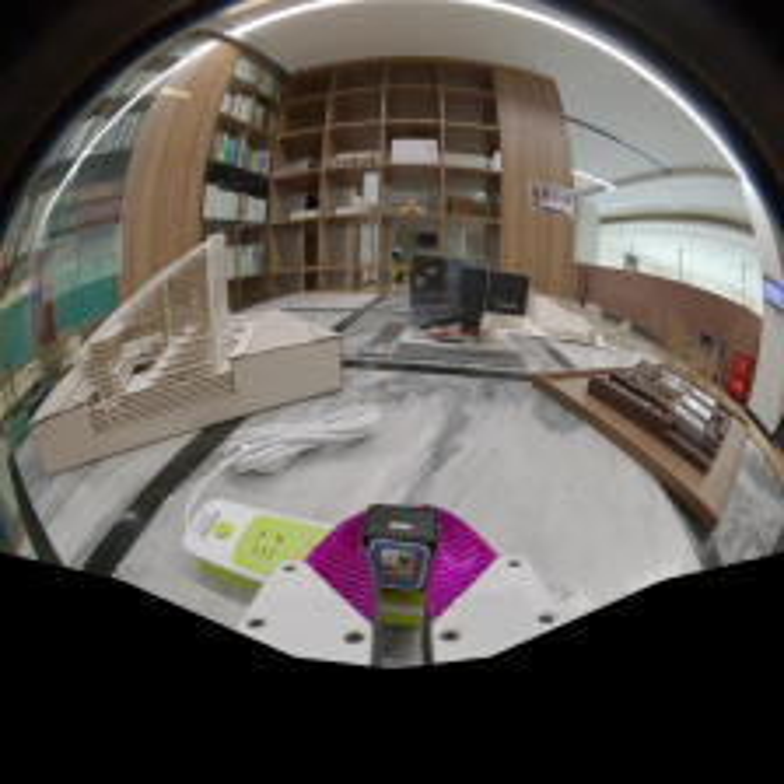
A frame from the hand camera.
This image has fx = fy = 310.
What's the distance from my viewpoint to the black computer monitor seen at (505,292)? ~0.620m
